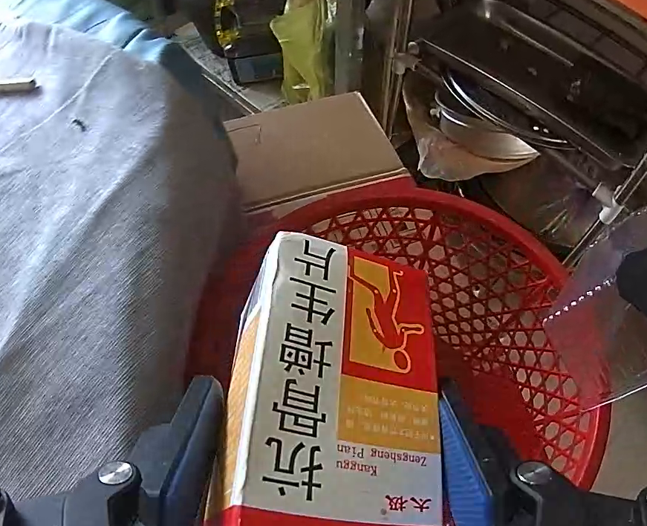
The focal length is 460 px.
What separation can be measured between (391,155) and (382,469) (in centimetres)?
41.5

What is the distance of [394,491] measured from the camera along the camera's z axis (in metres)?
0.086

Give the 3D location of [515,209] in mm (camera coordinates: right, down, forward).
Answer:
(295, -82, 654)

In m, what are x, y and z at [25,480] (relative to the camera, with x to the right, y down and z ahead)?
(-0.128, 0.093, 0.149)

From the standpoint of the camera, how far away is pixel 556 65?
503mm

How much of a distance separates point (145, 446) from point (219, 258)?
0.568ft

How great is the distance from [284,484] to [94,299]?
0.146 metres

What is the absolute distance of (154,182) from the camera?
0.218 m

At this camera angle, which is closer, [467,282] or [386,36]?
[467,282]

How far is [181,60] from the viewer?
280 millimetres

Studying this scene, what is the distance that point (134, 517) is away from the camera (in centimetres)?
6.9

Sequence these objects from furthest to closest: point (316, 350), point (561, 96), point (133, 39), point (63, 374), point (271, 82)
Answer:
point (271, 82) > point (561, 96) > point (133, 39) > point (63, 374) > point (316, 350)

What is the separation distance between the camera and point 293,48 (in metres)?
0.639

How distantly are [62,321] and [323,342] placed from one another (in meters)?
0.144

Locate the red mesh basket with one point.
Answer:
(475,293)

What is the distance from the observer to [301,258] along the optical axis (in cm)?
11.4

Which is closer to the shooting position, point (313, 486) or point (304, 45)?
point (313, 486)

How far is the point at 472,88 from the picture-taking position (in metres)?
0.483
